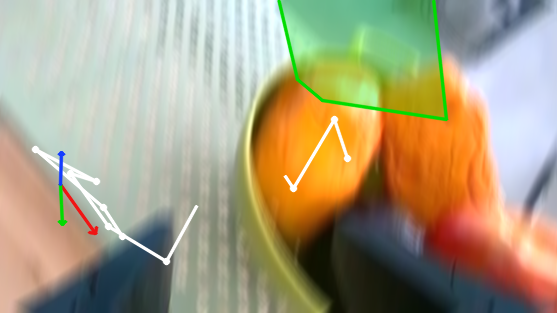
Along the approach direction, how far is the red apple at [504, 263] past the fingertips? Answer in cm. about 1.8 cm
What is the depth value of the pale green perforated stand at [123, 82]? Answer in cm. about 24.7 cm
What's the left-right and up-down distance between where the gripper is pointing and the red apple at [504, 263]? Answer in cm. right: 8.1 cm, down: 2.3 cm
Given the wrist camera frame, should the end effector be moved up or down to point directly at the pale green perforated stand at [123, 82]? up
